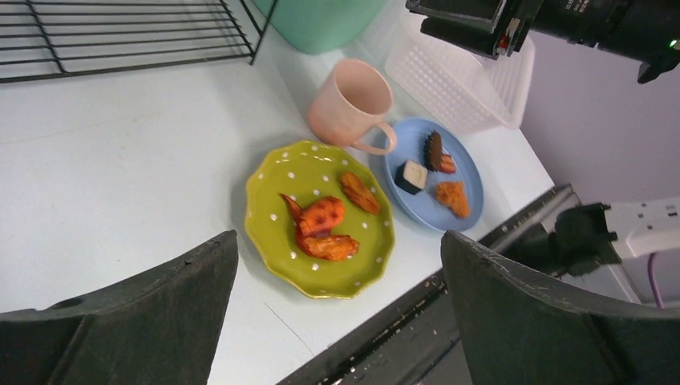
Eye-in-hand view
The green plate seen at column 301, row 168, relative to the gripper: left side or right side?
The answer is left.
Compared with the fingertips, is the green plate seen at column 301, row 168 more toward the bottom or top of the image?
The green plate seen at column 301, row 168 is nearer the top of the image than the fingertips.
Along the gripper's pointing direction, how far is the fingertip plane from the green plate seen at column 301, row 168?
Approximately 8.6 in.
